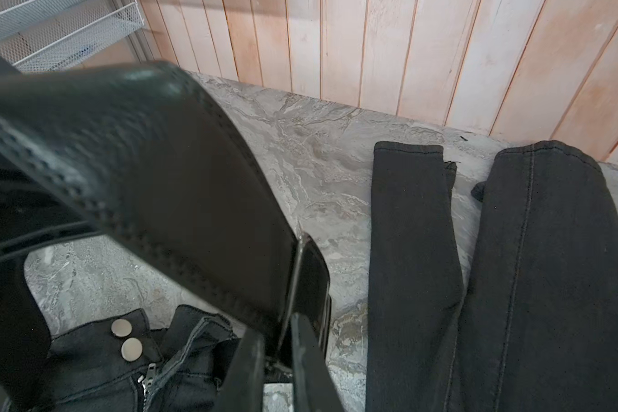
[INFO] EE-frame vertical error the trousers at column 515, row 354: 18cm down
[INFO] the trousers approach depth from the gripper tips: 11cm
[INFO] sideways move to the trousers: 21cm right
